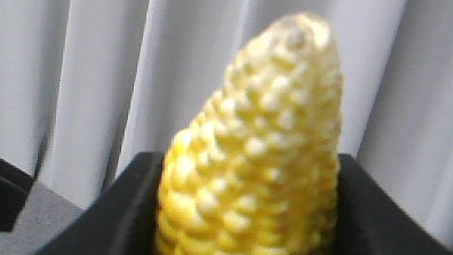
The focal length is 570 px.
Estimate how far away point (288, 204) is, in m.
0.09
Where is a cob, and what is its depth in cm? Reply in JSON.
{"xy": [247, 196], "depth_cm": 9.1}
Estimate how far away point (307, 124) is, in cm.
9.2
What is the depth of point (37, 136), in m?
0.88
